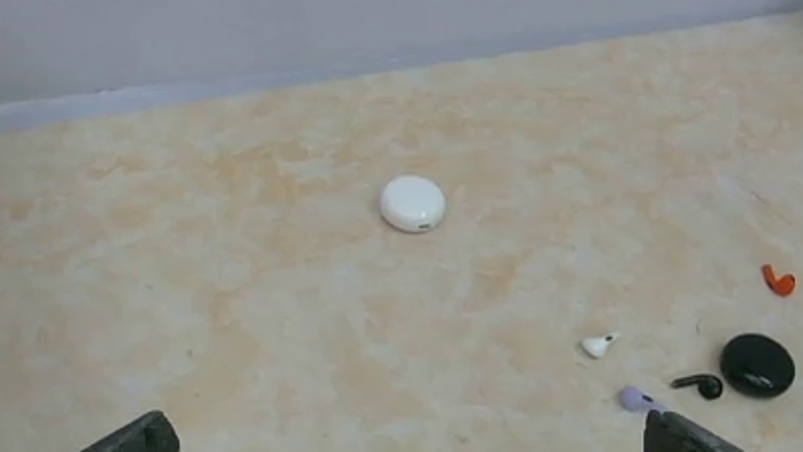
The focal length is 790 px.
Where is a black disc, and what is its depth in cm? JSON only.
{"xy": [757, 370], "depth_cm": 52.7}
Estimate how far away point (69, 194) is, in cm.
56.8
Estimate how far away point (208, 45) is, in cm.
63.5
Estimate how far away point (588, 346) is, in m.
0.534
